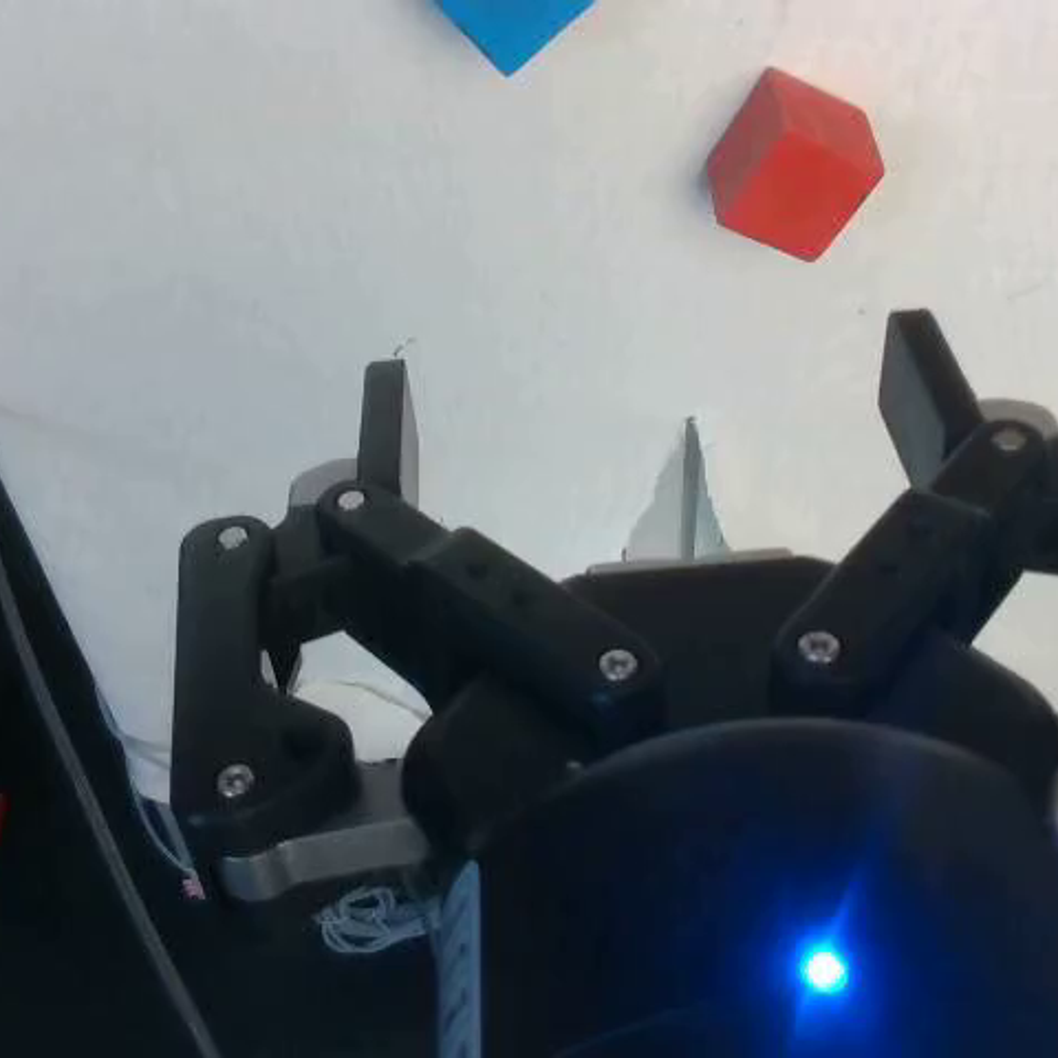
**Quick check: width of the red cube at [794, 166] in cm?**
6.4

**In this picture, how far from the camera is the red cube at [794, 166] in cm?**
53.6

